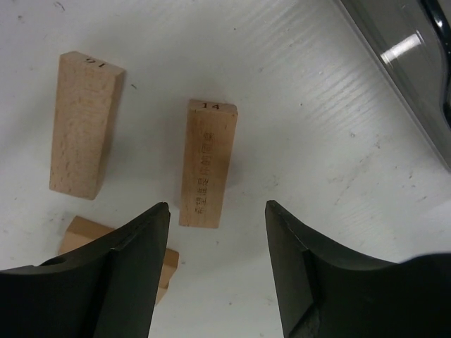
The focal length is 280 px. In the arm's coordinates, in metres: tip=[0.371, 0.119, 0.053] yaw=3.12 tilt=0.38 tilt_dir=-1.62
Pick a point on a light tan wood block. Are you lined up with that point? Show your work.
Light tan wood block: pixel (89, 82)
Spot straight below the gripper: (217, 194)
Error right in the image ≈ -0.056 m
Error up in the image ≈ 0.064 m
Image right, in the arm's axes = (cos(yaw), sin(yaw)) = (cos(3.12), sin(3.12)) = (-1.000, 0.022)
Image up, in the arm's axes = (-sin(yaw), cos(yaw)) = (-0.022, -1.000)
Move = error right × image right + error up × image up = -0.056 × (-1.000, 0.022) + 0.064 × (-0.022, -1.000) = (0.055, -0.065) m
New position = tip + move = (0.371, 0.119) + (0.055, -0.065) = (0.426, 0.054) m
Length of the move = √(0.055² + (-0.065)²) = 0.085 m
Lined up (within 0.02 m)? 0.085 ≥ 0.02, so no
